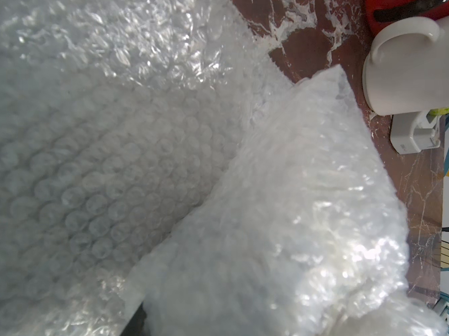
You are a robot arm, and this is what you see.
Q: Looking at the image, how far left or right of the fingertips is the bubble wrap located at <81, 93>?
A: Left: 2.4 inches
Q: Need the left-right offset of the white mug wrt the fingertips.
A: Right: 8.4 inches
Q: Tool tip moves 1 inch along its heading. Still short of the bubble wrap located at <81, 93> afterwards?
A: Yes
Q: in gripper-cam coordinates, is the white mug an up move or a down move?
A: Up
Q: fingertips to the white mug, forward component along the gripper's pointing direction only?
A: 7.2 inches
